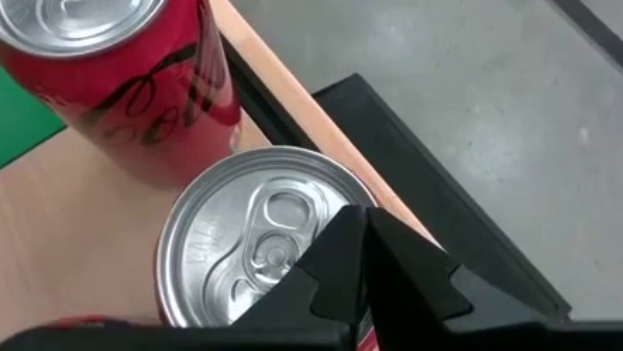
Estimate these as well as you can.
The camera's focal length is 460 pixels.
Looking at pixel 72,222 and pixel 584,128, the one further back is pixel 584,128.
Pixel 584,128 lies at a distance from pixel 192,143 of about 1277 millimetres.
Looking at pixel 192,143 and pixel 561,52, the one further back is pixel 561,52.
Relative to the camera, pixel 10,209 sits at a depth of 228 millimetres.
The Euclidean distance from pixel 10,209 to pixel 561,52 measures 1381 millimetres.
